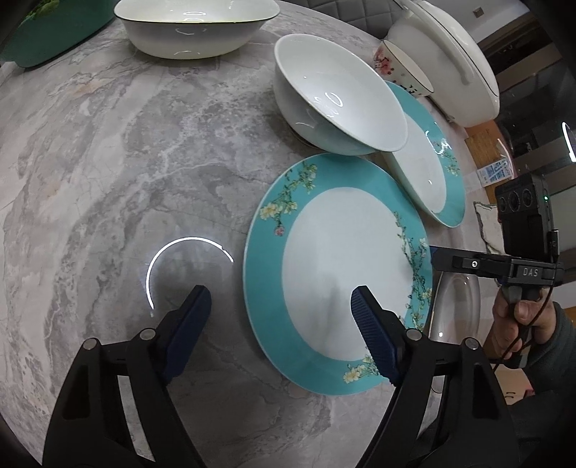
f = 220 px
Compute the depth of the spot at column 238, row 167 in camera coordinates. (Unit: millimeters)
159 millimeters.

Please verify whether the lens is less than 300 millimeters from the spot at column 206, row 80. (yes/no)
Yes.

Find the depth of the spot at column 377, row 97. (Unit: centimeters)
18.5 centimeters.

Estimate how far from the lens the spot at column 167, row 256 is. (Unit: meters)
0.126 meters.

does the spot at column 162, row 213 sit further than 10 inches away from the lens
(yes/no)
No.

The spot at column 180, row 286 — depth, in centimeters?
12.6 centimeters.

